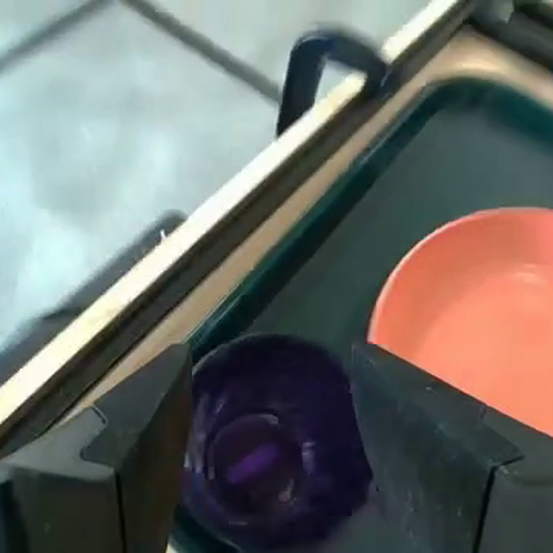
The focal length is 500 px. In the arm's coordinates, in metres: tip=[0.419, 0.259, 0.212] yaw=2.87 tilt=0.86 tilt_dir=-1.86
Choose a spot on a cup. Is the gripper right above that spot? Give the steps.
Cup: at (268, 450)
Going straight down, the gripper lands at: (246, 483)
Offset right in the picture: about 0.013 m
Offset up in the picture: about 0.018 m
Picture right, in the arm's axes = (cos(yaw), sin(yaw)) = (cos(2.87), sin(2.87)) = (-0.963, 0.268)
Picture up, in the arm's axes = (-sin(yaw), cos(yaw)) = (-0.268, -0.963)
Move = offset right * picture right + offset up * picture up = 0.013 * (-0.963, 0.268) + 0.018 * (-0.268, -0.963) = (-0.017, -0.014) m
Goal = tip + move = (0.419, 0.259) + (-0.017, -0.014) = (0.402, 0.245) m
Length of the move = sqrt((-0.017)^2 + (-0.014)^2) = 0.022 m
Lined up (within 0.02 m)? 0.022 >= 0.02, so no
